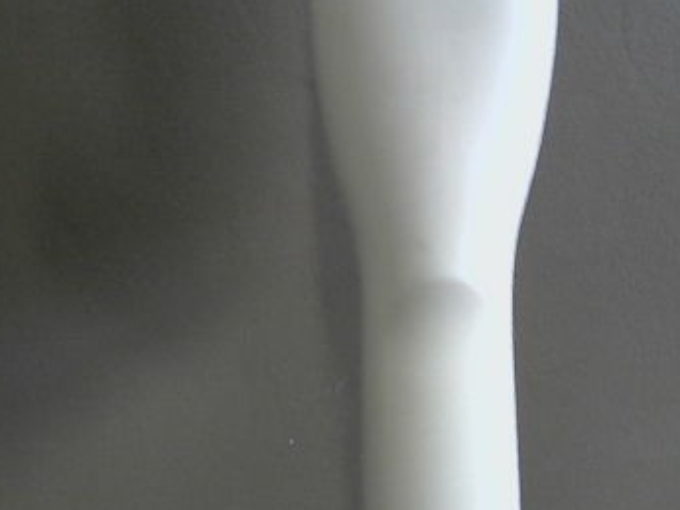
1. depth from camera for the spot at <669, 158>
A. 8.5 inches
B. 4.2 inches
A
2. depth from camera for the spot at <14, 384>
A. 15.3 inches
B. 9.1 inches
B
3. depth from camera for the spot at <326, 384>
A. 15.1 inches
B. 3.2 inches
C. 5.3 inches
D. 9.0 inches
D
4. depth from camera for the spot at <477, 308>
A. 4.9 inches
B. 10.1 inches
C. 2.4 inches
A
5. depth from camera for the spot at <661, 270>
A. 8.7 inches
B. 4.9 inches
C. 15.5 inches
A
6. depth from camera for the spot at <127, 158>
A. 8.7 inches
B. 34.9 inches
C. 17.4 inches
A
